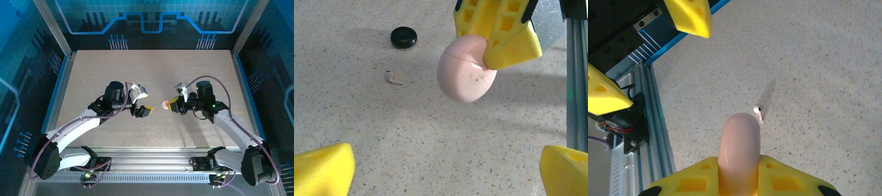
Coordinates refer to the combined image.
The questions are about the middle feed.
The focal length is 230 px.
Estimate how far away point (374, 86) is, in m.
0.36
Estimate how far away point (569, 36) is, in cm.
53.5
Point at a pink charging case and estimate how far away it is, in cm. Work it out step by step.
Position in the image: (464, 73)
Edges: (454, 40), (475, 99)
Size in pixels = sqrt((475 - 454)^2 + (99 - 40)^2) = 63 px
Physical size: about 4.4 cm
Depth = focal length * physical size / size in pixels = 230 * 4.4 / 63 = 16.1 cm
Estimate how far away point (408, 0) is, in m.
0.53
